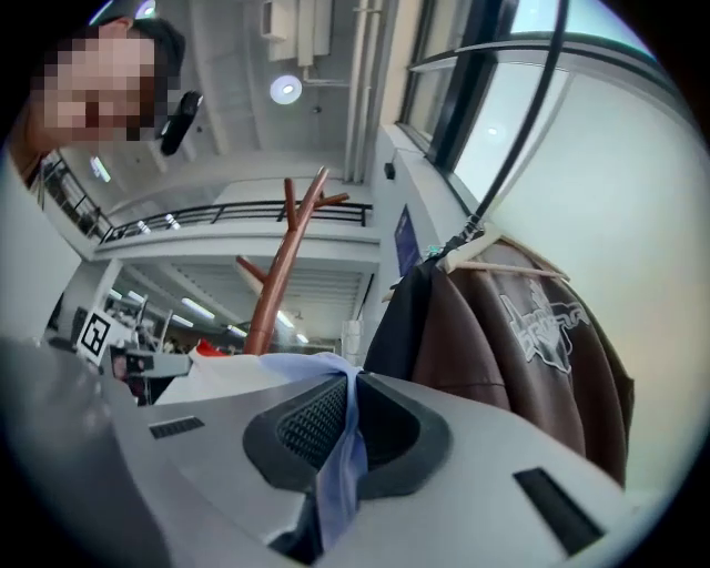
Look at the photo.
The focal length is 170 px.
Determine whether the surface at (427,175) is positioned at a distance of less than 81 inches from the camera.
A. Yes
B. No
A. Yes
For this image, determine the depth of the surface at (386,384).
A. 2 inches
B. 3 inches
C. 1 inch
B. 3 inches
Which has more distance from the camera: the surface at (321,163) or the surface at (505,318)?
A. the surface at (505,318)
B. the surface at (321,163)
B. the surface at (321,163)
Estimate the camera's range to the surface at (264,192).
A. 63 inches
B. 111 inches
B. 111 inches
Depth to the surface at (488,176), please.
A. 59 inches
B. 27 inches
B. 27 inches
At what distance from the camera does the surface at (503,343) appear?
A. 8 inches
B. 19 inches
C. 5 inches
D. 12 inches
C. 5 inches
